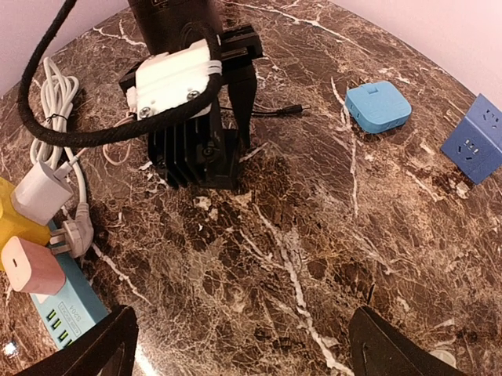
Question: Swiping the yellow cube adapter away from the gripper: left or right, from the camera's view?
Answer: left

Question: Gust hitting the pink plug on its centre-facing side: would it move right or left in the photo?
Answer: left

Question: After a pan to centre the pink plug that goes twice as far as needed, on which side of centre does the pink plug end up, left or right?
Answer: right

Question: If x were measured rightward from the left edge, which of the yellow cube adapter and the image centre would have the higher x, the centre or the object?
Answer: the centre

